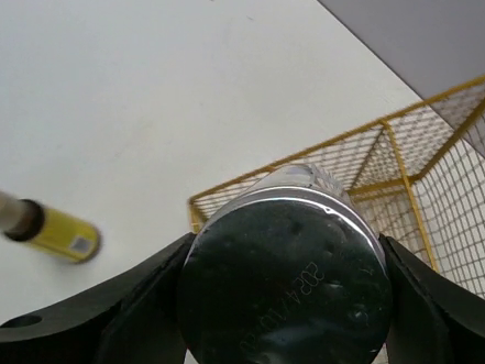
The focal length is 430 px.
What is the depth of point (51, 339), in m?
0.062
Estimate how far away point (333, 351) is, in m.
0.112
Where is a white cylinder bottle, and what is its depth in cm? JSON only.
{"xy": [284, 296], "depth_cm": 11.0}
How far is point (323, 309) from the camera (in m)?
0.110
